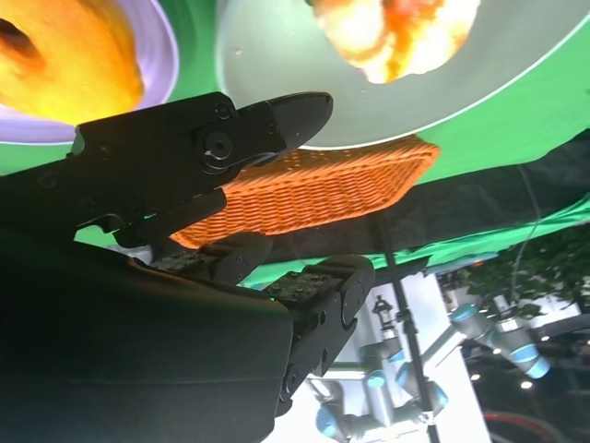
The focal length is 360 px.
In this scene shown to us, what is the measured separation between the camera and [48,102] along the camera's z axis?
188 mm

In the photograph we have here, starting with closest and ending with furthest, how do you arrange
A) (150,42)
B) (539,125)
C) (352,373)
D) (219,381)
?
(219,381)
(150,42)
(539,125)
(352,373)

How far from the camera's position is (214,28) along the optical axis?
0.811ft

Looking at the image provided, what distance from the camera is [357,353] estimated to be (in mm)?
1560

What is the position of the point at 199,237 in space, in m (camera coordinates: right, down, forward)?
(-0.125, 0.022, 0.448)

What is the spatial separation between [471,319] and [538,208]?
2.098 ft

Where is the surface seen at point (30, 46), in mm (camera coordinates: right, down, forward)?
(-122, -79, 161)

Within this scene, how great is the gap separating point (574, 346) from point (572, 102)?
15.358 feet

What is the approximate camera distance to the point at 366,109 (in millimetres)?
275

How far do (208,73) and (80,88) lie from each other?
118mm

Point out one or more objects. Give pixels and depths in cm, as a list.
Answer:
- plate (158, 55): 24.5 cm

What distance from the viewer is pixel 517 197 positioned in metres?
0.977

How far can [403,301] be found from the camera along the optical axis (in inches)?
34.65

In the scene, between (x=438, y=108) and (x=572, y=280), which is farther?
(x=572, y=280)

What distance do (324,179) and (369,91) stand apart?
22.1 centimetres

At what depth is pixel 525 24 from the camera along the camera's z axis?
0.741 ft

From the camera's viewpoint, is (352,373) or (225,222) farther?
(352,373)

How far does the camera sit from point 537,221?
0.963m
